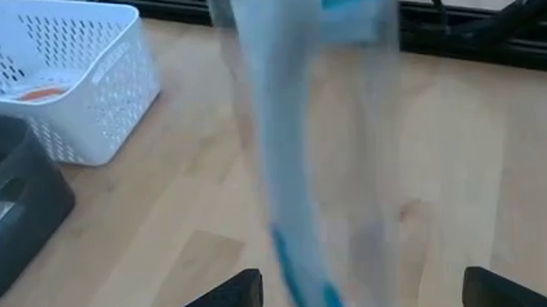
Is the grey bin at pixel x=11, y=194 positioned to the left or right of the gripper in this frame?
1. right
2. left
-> 2.
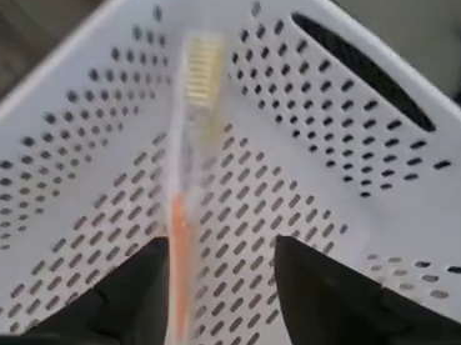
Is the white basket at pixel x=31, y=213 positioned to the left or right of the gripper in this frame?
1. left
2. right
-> 1.
